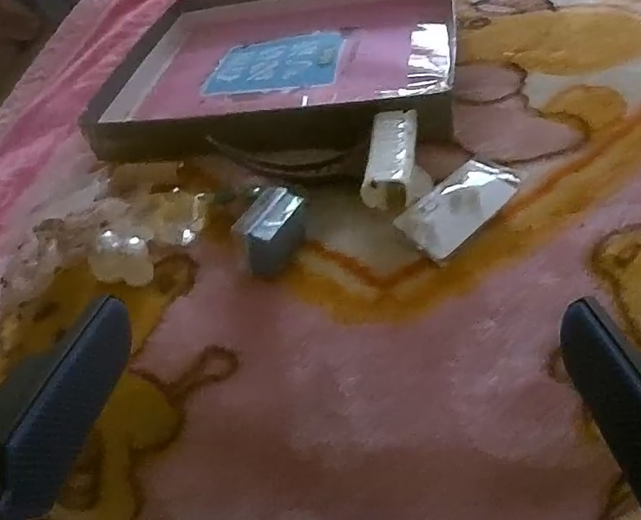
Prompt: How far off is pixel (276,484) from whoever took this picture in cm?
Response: 23.6 cm

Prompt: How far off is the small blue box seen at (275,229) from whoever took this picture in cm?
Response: 28.5 cm

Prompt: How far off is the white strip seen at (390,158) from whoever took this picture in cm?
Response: 29.7 cm

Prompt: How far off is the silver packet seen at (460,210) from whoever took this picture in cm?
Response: 28.6 cm

